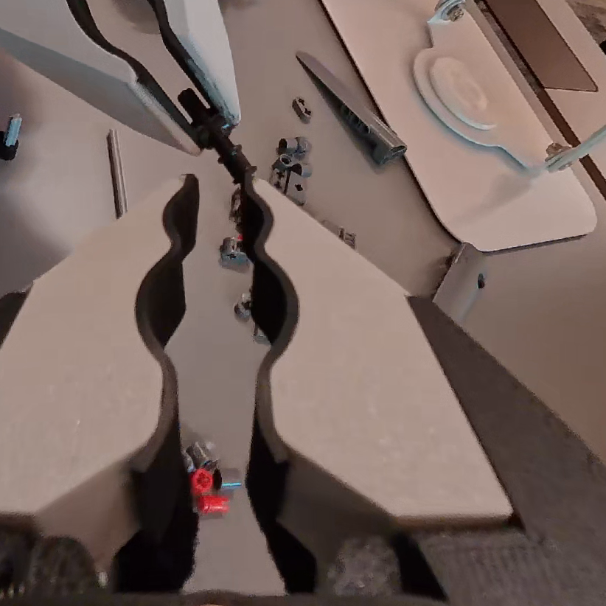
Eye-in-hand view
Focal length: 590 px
distance camera to the spot at 314,298:
0.095 metres
the spot at 531,361 z-depth:
0.349 metres
which nearer the spot at 379,164 vs the spot at 209,266:
the spot at 209,266
depth at the spot at 290,526:
0.080 metres
distance between the spot at 209,266 and the spot at 290,526:
0.186 metres
